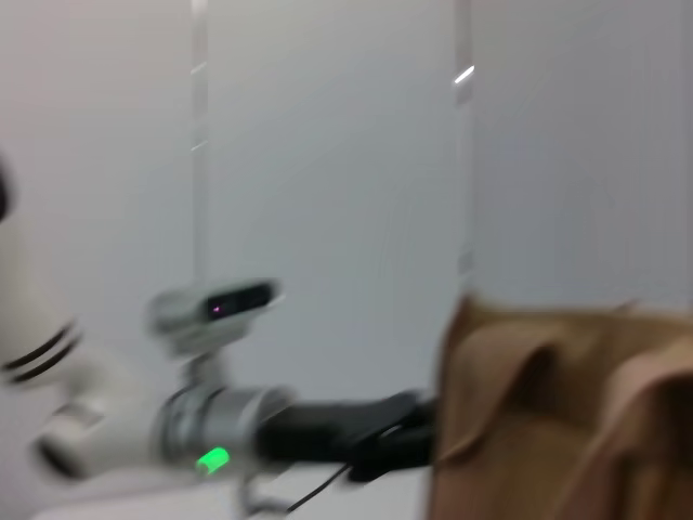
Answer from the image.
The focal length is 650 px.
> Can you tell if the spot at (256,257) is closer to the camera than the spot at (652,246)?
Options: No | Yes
No
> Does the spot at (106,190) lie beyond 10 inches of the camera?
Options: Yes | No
Yes
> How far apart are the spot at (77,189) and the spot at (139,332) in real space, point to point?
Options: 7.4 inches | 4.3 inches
7.4 inches
